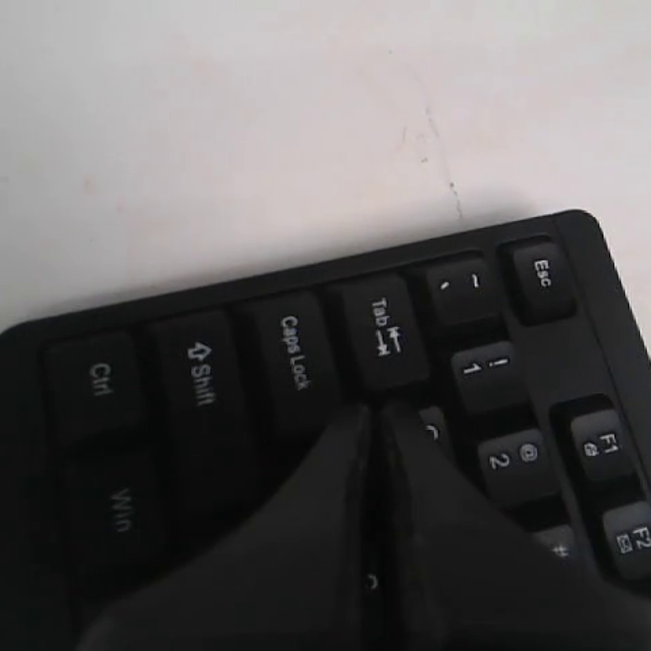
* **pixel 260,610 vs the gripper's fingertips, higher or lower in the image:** Lower.
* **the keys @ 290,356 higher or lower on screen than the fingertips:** Higher.
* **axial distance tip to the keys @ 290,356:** 2.1 centimetres.
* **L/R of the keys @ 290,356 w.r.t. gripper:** Left.
